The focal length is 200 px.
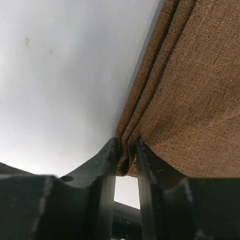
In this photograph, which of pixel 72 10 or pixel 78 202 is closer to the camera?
pixel 78 202

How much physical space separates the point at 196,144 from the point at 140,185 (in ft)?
0.209

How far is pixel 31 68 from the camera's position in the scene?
5.28 inches

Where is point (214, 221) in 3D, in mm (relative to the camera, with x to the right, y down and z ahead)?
(15, 16, 30)

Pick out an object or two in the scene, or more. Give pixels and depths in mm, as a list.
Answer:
- napkin (205, 90): 134 mm

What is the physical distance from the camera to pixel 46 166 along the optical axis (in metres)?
0.165

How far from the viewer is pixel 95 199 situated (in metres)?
0.064

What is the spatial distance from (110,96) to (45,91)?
0.151ft

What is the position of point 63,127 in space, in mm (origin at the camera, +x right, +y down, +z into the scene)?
(-43, 5, 151)

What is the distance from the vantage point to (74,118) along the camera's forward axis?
0.148 metres

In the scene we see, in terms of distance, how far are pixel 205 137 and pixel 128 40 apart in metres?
0.093

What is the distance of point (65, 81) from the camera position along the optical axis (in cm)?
13.8

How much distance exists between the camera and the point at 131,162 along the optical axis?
0.155 m

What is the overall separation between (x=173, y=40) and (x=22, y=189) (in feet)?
0.385

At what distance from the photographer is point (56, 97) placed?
14.2cm

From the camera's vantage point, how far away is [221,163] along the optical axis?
0.536 ft

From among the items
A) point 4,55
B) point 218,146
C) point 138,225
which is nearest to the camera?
point 4,55

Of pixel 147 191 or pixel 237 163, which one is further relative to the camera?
pixel 237 163
